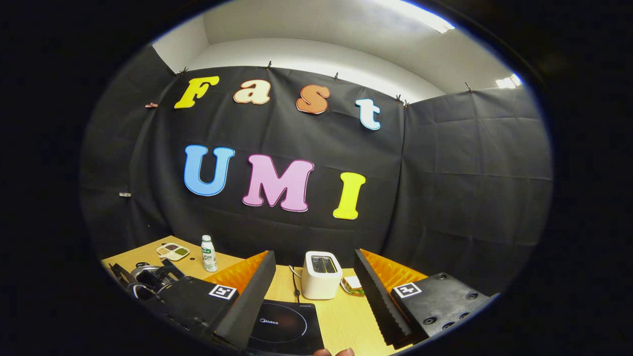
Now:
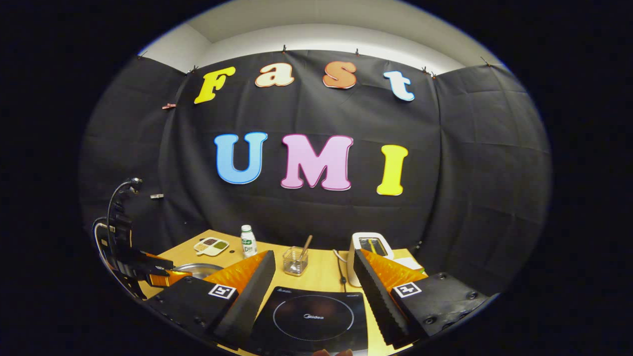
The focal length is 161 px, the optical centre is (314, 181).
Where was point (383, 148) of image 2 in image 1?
[342, 175]
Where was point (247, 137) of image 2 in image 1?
[216, 151]
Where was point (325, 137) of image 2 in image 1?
[288, 160]
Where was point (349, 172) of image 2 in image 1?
[307, 196]
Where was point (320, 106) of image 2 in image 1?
[289, 129]
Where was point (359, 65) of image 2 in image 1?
[334, 90]
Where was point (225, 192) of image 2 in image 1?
[189, 202]
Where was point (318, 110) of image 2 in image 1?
[286, 132]
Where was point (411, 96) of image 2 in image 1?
[378, 125]
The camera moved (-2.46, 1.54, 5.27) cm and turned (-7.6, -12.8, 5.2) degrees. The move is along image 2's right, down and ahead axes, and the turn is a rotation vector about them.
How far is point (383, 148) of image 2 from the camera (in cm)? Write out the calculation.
In image 1: (342, 175)
Lens distortion: too large to triangulate
Estimated depth ≈ 84.5 cm
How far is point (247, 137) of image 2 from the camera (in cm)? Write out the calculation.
In image 1: (216, 151)
Lens distortion: too large to triangulate
Estimated depth ≈ 81.7 cm
